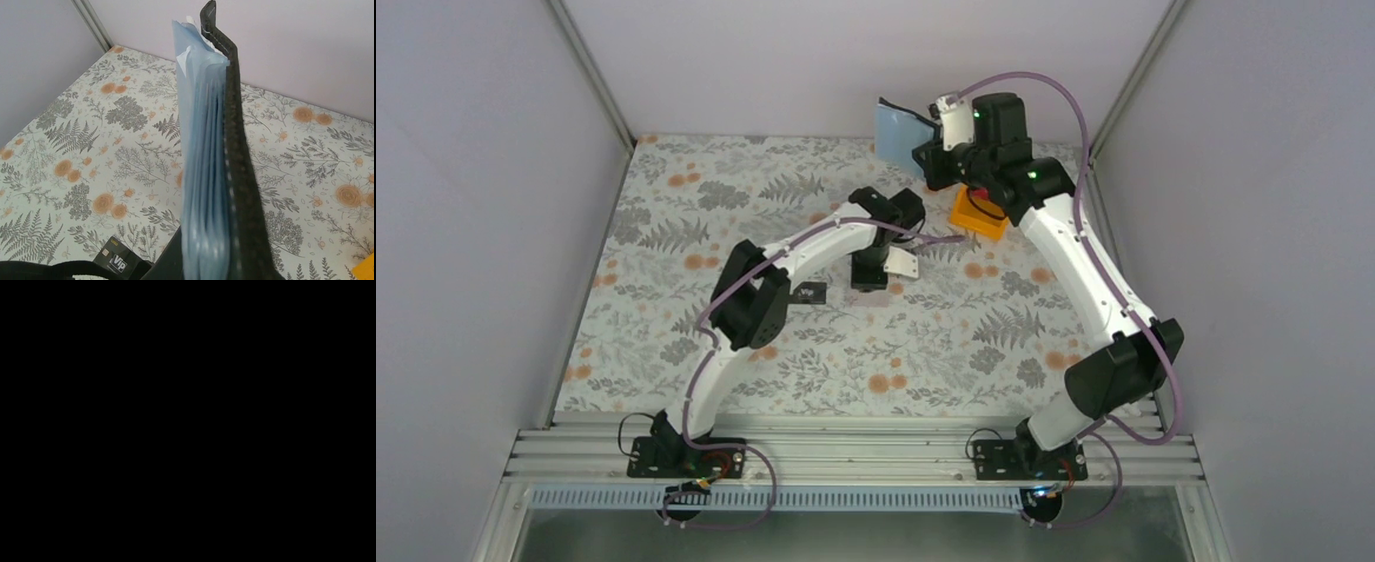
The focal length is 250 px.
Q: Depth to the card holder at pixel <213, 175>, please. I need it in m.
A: about 0.063 meters
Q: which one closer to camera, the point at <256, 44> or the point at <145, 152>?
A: the point at <256, 44>
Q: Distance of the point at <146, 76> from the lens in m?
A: about 0.678 meters
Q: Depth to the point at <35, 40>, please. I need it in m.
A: about 0.666 meters
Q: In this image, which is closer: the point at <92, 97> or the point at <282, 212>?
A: the point at <282, 212>
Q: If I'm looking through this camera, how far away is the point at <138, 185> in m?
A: about 0.501 meters
